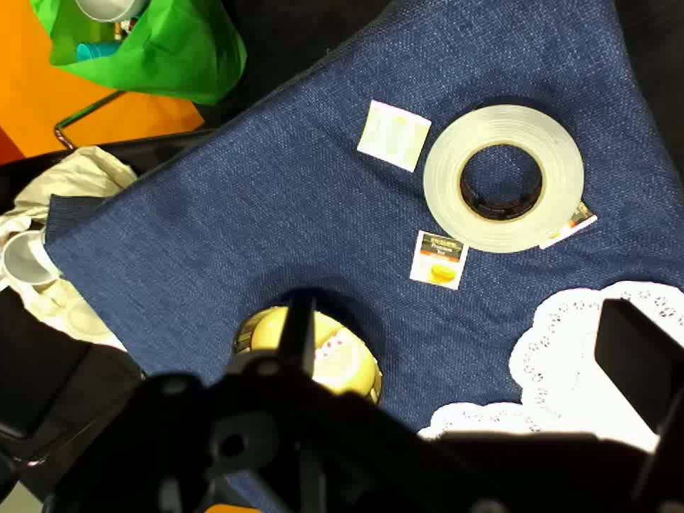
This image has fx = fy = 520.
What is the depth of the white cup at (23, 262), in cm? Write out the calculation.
Physical span ≈ 8.3 cm
Opposite edges: (19, 233), (26, 284)
Span in pixels = √((26 - 19)² + (284 - 233)²) = 51 px
Distance = focal length × physical span / span in pixels = 520 × 8.3 / 51 = 84.6 cm
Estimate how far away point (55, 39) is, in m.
1.090
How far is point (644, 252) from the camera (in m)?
0.537
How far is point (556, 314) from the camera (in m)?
0.591
